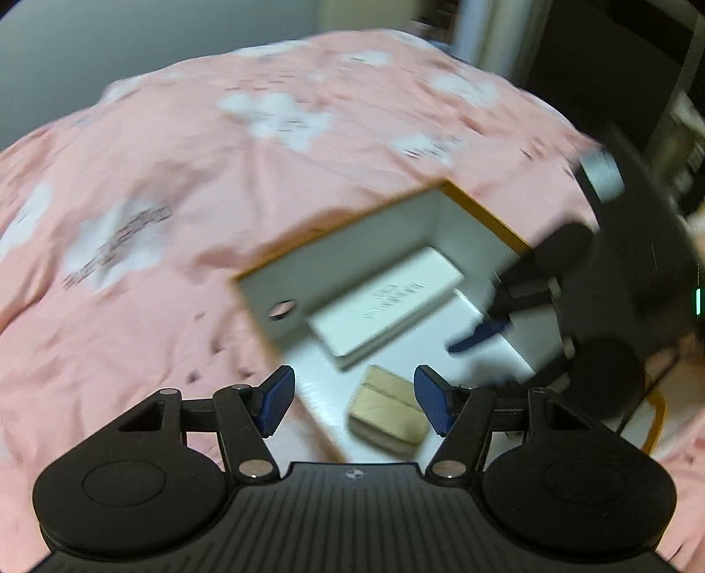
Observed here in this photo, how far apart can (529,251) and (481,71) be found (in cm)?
94.6

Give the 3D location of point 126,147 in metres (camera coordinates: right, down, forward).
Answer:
(-0.308, -0.199, 0.336)

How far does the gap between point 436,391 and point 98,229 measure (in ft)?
1.40

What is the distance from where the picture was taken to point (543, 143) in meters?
0.43

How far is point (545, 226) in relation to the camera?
306 millimetres

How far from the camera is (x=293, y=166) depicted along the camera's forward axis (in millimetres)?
390

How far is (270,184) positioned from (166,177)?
0.447 ft

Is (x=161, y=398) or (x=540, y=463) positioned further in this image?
(x=161, y=398)

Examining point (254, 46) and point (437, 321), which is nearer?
point (437, 321)

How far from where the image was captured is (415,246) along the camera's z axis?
0.34 m

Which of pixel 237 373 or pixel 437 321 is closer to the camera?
pixel 237 373

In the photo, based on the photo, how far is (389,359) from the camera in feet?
1.01

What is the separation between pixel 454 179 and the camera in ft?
1.42

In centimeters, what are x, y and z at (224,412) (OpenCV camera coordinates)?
(-3.5, 3.2, 8.1)

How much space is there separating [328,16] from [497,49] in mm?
1075

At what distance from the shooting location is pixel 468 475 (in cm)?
5.8

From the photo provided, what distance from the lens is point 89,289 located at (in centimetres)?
30.7
